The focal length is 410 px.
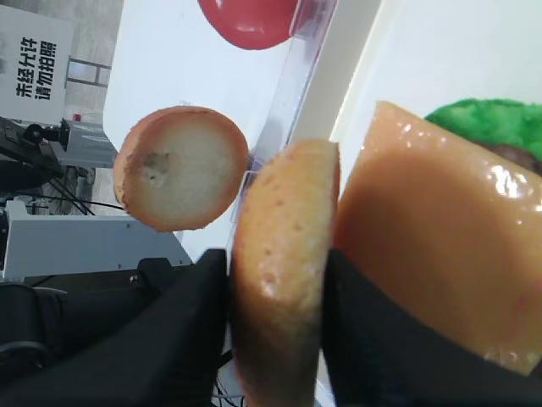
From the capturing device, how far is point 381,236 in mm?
161

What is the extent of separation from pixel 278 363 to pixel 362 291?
2.8 cm

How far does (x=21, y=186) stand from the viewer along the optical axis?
1.024 metres

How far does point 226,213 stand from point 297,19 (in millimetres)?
171

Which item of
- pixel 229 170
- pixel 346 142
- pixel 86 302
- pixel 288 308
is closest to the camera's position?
pixel 288 308

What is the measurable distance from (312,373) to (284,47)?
0.254 m

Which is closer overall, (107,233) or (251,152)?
(251,152)

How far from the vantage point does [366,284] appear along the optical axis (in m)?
0.094

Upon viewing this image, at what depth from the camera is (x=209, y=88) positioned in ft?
1.271

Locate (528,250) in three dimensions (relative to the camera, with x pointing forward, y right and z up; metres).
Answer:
(0.123, 0.075, -0.018)

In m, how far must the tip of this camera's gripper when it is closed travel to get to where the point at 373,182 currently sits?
0.065

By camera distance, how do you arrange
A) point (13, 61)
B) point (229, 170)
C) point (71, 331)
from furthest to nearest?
point (13, 61) → point (71, 331) → point (229, 170)

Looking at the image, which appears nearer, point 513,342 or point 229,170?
point 513,342

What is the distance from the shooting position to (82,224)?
0.875 m

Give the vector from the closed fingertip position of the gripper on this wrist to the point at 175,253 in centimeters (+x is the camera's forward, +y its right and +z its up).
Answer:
(92.6, -24.7, -13.4)

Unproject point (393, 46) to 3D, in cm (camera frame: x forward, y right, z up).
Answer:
(22.7, 6.5, 7.8)

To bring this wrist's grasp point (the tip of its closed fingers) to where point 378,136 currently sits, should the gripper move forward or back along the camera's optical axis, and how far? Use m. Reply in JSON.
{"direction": "forward", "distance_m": 0.041}

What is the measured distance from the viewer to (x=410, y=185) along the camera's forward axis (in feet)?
0.502

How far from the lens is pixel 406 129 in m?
0.155

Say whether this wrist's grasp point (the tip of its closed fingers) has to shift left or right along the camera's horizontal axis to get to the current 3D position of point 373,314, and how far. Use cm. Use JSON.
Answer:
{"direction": "right", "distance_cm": 2.0}

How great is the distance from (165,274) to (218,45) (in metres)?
0.245

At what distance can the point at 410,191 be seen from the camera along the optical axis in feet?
0.501

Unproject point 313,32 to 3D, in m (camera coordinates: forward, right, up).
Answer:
(0.271, 0.026, 0.103)

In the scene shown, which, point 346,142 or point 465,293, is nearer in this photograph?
point 465,293

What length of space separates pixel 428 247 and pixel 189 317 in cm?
9.7

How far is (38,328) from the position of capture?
365 mm

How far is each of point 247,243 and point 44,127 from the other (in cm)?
117.0
